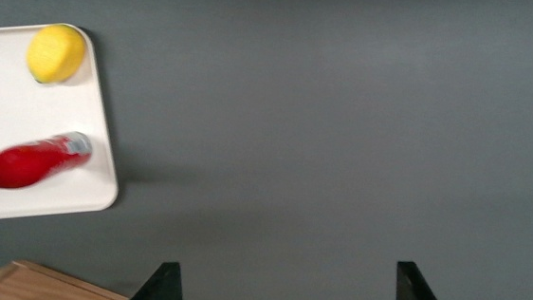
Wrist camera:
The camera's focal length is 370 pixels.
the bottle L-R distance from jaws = Left: 0.304 m.
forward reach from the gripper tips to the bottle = 0.247 m.
